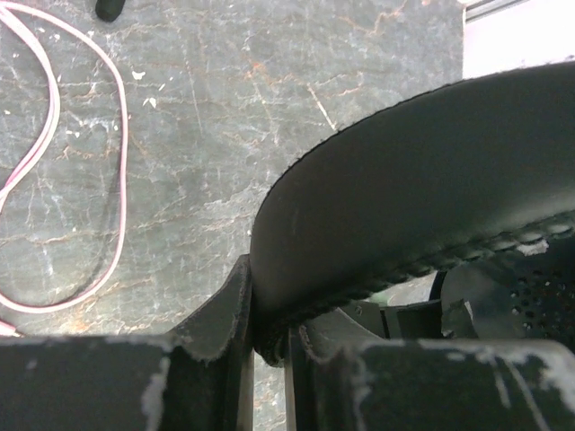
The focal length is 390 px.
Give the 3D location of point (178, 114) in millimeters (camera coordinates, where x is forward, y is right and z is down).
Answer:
(357, -102, -94)

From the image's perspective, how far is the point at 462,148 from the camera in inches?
2.70

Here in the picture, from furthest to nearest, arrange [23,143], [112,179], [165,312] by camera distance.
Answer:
[165,312], [112,179], [23,143]

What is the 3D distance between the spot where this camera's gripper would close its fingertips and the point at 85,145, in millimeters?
231

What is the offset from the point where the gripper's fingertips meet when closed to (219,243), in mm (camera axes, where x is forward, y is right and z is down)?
(237, -61, 9)

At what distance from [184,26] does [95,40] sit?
8.7 cm

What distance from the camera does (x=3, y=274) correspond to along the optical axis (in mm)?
267

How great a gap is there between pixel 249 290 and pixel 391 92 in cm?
54.7

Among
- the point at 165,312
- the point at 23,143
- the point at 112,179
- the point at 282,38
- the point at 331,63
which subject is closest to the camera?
the point at 23,143

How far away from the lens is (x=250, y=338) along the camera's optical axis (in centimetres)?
9.9

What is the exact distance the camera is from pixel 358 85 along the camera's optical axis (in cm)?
53.5

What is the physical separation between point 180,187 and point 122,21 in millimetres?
149

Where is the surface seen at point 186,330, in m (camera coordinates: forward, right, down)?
(0.080, -0.021, 0.024)

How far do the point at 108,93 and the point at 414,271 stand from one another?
320 mm

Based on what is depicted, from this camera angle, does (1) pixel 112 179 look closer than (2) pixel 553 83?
No

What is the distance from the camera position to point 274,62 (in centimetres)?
43.5

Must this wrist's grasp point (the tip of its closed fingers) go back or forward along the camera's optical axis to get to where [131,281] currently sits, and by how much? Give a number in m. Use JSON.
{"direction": "forward", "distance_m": 0.179}

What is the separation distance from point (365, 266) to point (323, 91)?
1.480 feet

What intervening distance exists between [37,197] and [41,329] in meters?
0.098

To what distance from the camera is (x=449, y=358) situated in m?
0.033

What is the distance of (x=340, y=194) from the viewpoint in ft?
0.259

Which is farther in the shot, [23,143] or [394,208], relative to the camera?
[23,143]

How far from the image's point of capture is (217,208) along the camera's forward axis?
38.6 centimetres

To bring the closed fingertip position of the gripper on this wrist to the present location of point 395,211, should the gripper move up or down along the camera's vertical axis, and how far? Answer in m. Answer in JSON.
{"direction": "up", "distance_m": 0.020}

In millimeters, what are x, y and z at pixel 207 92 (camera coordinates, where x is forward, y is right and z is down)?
(379, -78, -120)

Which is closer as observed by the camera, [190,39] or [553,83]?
[553,83]

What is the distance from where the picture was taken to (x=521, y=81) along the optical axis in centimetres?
7.0
